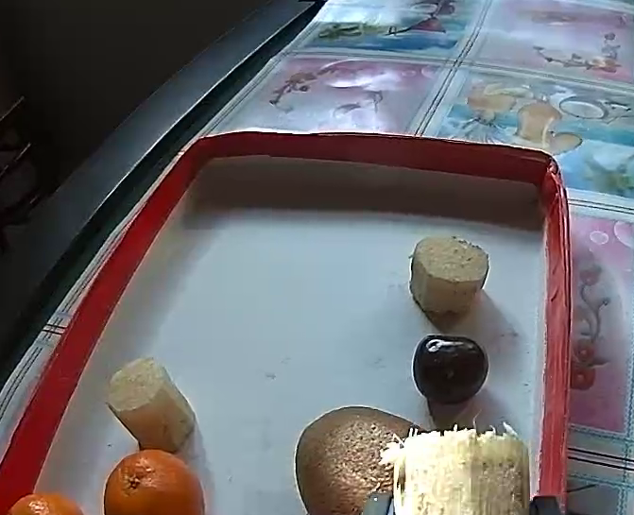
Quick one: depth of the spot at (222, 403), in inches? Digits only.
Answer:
9.2
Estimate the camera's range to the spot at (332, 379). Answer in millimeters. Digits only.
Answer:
232
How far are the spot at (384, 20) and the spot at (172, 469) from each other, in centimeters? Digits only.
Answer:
43.4
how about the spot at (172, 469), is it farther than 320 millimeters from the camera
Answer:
No.
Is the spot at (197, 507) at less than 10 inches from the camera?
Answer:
Yes.
